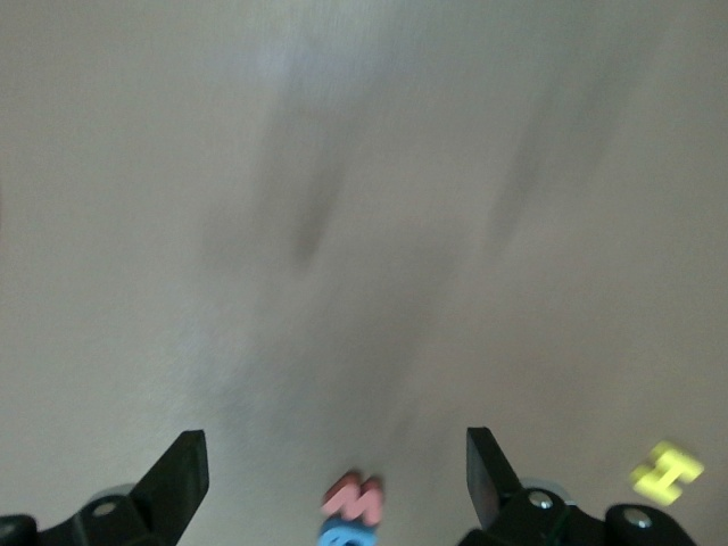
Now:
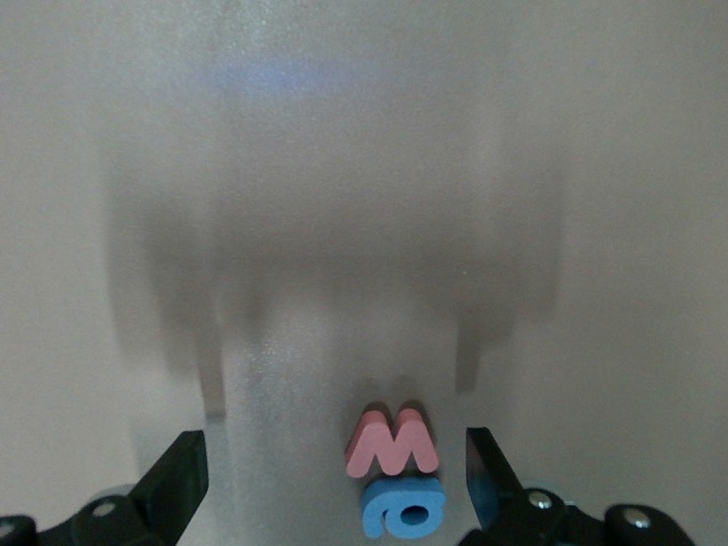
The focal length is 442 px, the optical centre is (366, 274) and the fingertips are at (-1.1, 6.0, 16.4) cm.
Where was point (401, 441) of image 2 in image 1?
[362, 500]
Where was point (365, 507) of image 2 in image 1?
[322, 535]
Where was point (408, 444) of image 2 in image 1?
[366, 503]
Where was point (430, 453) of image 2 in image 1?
[377, 512]
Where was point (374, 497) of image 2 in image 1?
[332, 528]
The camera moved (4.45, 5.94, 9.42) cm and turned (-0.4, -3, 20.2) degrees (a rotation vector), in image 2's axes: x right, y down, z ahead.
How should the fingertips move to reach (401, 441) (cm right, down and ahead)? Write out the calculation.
In image 1: (362, 500)
Lens distortion: small
Without the rotation = (362, 500) rotated by (0.4, 3, -20.2) degrees = (463, 481)
Disparity in x = 463 − 401 = 62 px
Pixels from centre = 463 − 366 = 97 px
Depth = (focal length × move right − pixels from centre × move ahead) ÷ disparity = (442 × 4.45 − 97 × 9.42) ÷ 62 = (1966.9 − 913.74) ÷ 62 = 1053.16 ÷ 62 = 17.0 cm
Right of the camera = (x − centre x) × depth ÷ focal length = (401 − 366) × 17.0 ÷ 442 = 1.3 cm
Down from the camera = (y − centre y) × depth ÷ focal length = (441 − 274) × 17.0 ÷ 442 = 6.4 cm
From the fingertips = (right, down, depth) − fingertips = (1.3, 6.4, 17.0) − (-1.1, 6.0, 16.4) = (2.4, 0.4, 0.6) cm
Would closing now pinch that exact spot? maybe
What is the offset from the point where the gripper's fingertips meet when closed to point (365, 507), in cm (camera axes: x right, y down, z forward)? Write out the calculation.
In image 1: (322, 535)
Lens distortion: small
Without the rotation = (322, 535) rotated by (0.4, 3, -20.2) degrees = (437, 526)
Disparity in x = 437 − 365 = 72 px
Pixels from centre = 437 − 366 = 71 px
Depth = (focal length × move right − pixels from centre × move ahead) ÷ disparity = (442 × 4.45 − 71 × 9.42) ÷ 72 = (1966.9 − 668.82) ÷ 72 = 1298.08 ÷ 72 = 18.0 cm
Right of the camera = (x − centre x) × depth ÷ focal length = (365 − 366) × 18.0 ÷ 442 = 0.0 cm
Down from the camera = (y − centre y) × depth ÷ focal length = (507 − 274) × 18.0 ÷ 442 = 9.5 cm
From the fingertips = (right, down, depth) − fingertips = (0.0, 9.5, 18.0) − (-1.1, 6.0, 16.4) = (1.1, 3.5, 1.6) cm
Would closing now pinch that exact spot? no
